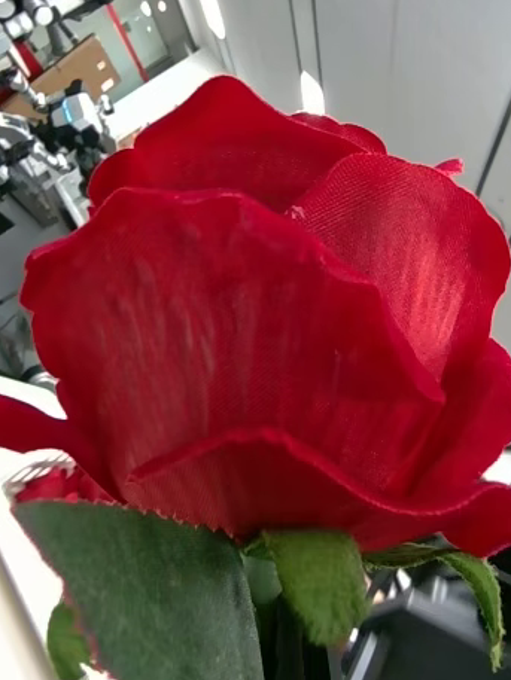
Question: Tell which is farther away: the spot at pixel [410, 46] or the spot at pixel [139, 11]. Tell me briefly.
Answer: It would be the spot at pixel [139, 11].

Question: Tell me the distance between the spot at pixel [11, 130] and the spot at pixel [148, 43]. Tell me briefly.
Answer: Around 3.58 m.

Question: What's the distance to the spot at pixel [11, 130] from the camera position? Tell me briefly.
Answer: Depth: 3.44 m.

